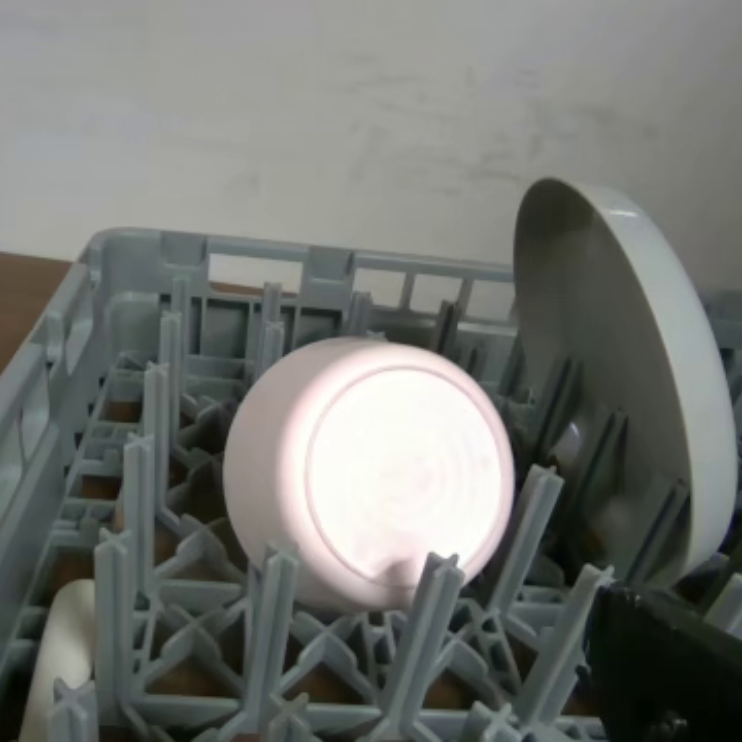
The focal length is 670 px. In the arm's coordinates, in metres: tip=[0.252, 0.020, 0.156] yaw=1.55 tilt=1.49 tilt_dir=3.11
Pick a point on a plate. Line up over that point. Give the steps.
Plate: at (631, 372)
Going straight down, the gripper lands: below the picture
Gap right in the picture ≈ 0.164 m
Gap up in the picture ≈ 0.193 m
Picture right, in the arm's axes = (cos(yaw), sin(yaw)) = (cos(1.55), sin(1.55)) = (0.021, 1.000)
Picture up, in the arm's axes = (-sin(yaw), cos(yaw)) = (-1.000, 0.021)
Move = gap right × picture right + gap up × picture up = 0.164 × (0.021, 1.000) + 0.193 × (-1.000, 0.021) = (-0.190, 0.168) m
Target = tip + move = (0.252, 0.020) + (-0.190, 0.168) = (0.062, 0.188) m
Distance to move = √((-0.190)² + 0.168²) = 0.254 m
Already lined up (within 0.02 m)? 0.254 ≥ 0.02, so no
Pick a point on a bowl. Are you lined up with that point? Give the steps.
Bowl: at (384, 475)
Going straight down, the gripper lands: below the picture
Gap right in the picture ≈ 0.048 m
Gap up in the picture ≈ 0.131 m
Picture right, in the arm's axes = (cos(yaw), sin(yaw)) = (cos(1.55), sin(1.55)) = (0.021, 1.000)
Picture up, in the arm's axes = (-sin(yaw), cos(yaw)) = (-1.000, 0.021)
Move = gap right × picture right + gap up × picture up = 0.048 × (0.021, 1.000) + 0.131 × (-1.000, 0.021) = (-0.130, 0.051) m
Target = tip + move = (0.252, 0.020) + (-0.130, 0.051) = (0.122, 0.071) m
Distance to move = √((-0.130)² + 0.051²) = 0.140 m
Lined up (within 0.02 m)? 0.140 ≥ 0.02, so no
